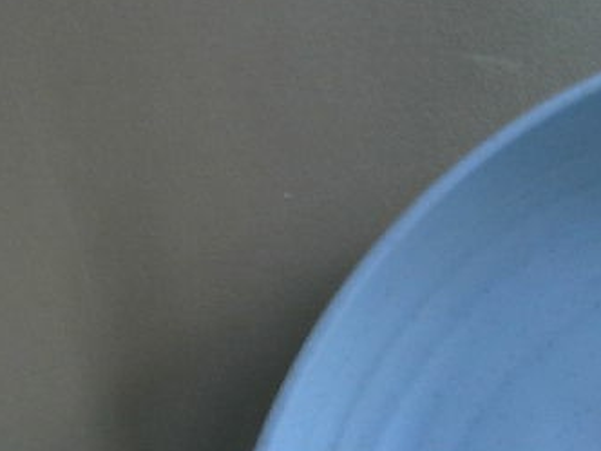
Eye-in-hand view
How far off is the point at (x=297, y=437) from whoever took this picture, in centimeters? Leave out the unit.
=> 15.0
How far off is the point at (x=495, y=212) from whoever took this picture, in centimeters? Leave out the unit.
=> 16.4
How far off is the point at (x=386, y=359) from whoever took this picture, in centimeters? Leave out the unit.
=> 15.8
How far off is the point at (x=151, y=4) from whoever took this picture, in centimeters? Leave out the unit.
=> 16.6
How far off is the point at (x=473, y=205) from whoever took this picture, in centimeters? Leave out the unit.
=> 16.2
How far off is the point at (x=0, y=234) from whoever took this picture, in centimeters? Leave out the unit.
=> 15.8
